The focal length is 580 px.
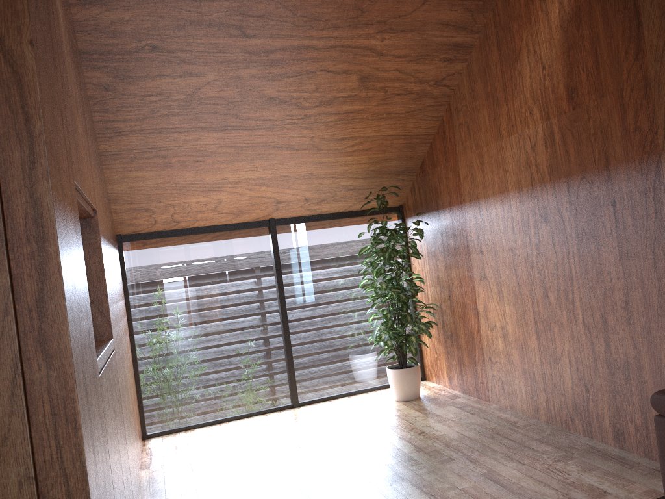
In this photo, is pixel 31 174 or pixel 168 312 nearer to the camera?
pixel 31 174

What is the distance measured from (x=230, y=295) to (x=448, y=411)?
191 centimetres

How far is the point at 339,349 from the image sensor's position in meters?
4.89

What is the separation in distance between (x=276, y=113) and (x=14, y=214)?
97.2 inches

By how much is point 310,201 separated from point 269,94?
4.01ft

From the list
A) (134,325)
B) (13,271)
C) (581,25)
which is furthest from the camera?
(134,325)

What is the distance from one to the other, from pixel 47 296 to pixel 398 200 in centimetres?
379

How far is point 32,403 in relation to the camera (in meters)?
1.46

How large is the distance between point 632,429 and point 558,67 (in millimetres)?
1895

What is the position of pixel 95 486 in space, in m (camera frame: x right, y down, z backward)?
(-0.69, 0.65, -1.61)

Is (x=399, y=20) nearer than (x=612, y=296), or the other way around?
(x=612, y=296)

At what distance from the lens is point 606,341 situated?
297 centimetres

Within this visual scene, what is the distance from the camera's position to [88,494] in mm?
1492

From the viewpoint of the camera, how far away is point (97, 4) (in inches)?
112

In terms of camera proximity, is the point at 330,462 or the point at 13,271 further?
the point at 330,462

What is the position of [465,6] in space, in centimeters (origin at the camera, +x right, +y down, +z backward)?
(74, -148, -347)

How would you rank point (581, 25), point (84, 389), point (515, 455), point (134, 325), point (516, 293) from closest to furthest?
1. point (84, 389)
2. point (581, 25)
3. point (515, 455)
4. point (516, 293)
5. point (134, 325)

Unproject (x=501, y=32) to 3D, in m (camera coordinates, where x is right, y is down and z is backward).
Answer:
(0.96, -1.33, -3.48)

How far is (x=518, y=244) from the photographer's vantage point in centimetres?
357

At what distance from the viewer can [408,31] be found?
350cm

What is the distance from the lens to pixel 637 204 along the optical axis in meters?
2.67

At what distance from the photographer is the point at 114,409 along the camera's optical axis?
96.5 inches

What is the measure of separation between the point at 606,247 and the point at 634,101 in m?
0.71
